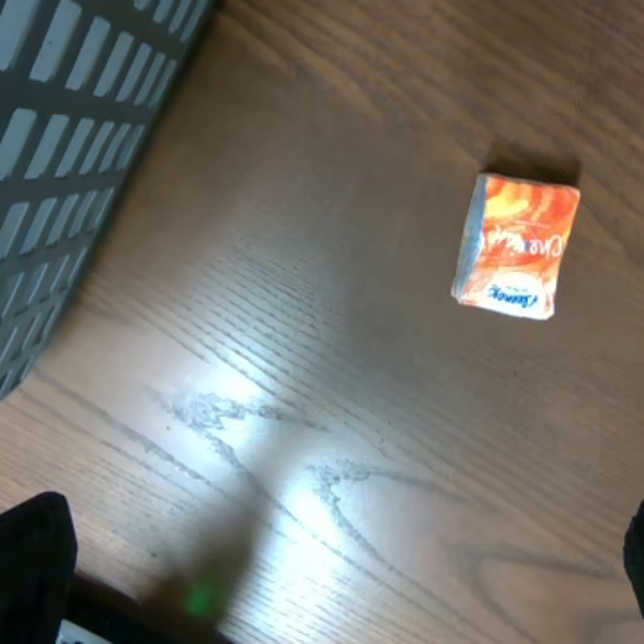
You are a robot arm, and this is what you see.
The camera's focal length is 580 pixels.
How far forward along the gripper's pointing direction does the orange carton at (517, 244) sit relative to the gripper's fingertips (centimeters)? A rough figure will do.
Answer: 23 cm
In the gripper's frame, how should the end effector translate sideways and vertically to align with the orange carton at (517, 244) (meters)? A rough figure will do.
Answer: right: 0.09 m / down: 0.03 m
